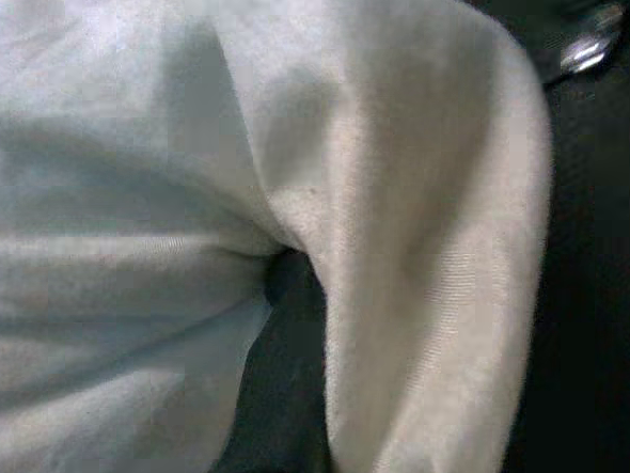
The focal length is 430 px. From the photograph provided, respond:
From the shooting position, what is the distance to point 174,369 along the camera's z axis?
86 millimetres

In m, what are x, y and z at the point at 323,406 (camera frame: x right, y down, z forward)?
(0.001, 0.021, 0.055)

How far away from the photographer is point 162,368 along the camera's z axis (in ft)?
0.280

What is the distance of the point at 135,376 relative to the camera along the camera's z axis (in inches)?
3.31

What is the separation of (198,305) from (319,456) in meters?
0.045

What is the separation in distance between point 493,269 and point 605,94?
0.080 m

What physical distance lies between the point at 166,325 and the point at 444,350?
5.5 cm

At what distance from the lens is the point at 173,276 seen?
0.268ft

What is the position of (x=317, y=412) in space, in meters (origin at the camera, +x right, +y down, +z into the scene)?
(0.000, 0.022, 0.054)

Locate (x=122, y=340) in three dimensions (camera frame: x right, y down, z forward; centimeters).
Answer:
(-3.8, 2.0, 8.5)

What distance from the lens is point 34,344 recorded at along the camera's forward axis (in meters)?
0.083

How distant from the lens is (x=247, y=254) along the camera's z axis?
86mm

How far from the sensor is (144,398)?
8.2 cm

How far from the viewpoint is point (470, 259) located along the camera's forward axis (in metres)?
0.060

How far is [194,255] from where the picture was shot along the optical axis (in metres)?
0.082

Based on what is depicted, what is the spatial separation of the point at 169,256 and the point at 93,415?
3.2 cm
